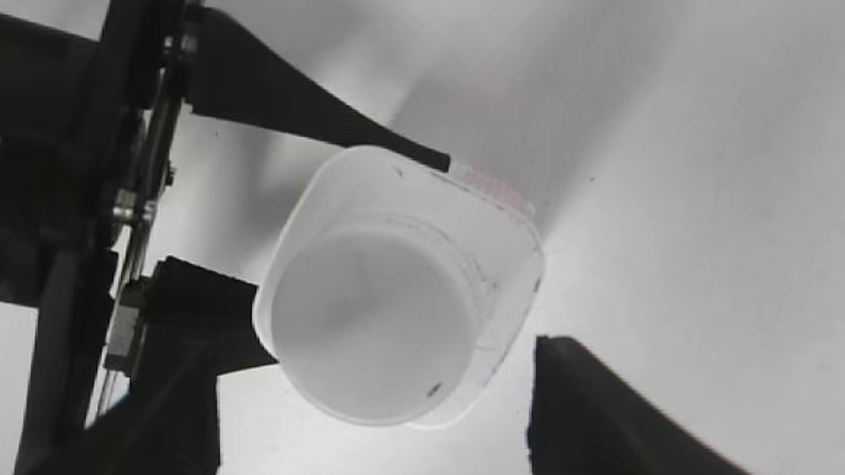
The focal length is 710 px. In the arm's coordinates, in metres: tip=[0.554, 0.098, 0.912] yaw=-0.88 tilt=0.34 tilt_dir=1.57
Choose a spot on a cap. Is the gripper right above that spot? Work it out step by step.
Cap: at (366, 319)
Going straight down, the gripper lands at: (390, 367)
Offset right in the picture ≈ -0.005 m
Offset up in the picture ≈ 0.008 m
Picture right, in the arm's axes = (cos(yaw), sin(yaw)) = (cos(-0.88), sin(-0.88)) = (0.637, -0.771)
Picture up, in the arm's axes = (-sin(yaw), cos(yaw)) = (0.771, 0.637)
Move = offset right × picture right + offset up × picture up = -0.005 × (0.637, -0.771) + 0.008 × (0.771, 0.637) = (0.003, 0.009) m
Goal = tip + move = (0.554, 0.098) + (0.003, 0.009) = (0.557, 0.107) m
Length of the move = √(0.003² + 0.009²) = 0.009 m
Lined up (within 0.02 m)? 0.009 < 0.02, so yes
